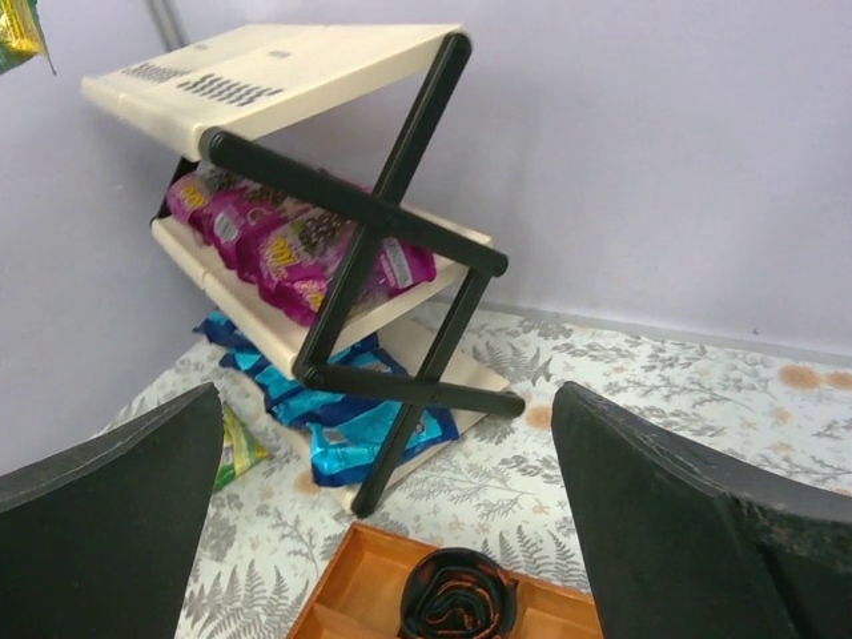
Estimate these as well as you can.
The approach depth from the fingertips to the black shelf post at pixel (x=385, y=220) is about 29.0 centimeters.
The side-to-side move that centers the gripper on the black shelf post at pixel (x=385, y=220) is 0.2 centimeters to the left.
